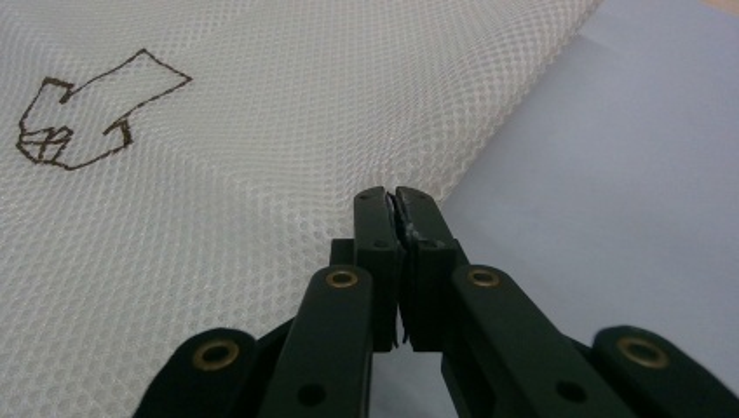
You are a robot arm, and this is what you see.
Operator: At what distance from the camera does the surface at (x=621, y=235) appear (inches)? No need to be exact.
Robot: Around 6 inches.
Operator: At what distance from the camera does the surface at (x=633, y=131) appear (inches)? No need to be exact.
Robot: Around 7 inches.
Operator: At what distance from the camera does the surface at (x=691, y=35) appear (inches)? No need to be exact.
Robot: Around 8 inches.
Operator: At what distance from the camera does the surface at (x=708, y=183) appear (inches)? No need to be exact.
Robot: Around 6 inches.
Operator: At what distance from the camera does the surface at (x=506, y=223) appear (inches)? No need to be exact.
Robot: Around 6 inches.
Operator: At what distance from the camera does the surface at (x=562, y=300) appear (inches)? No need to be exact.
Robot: Around 5 inches.
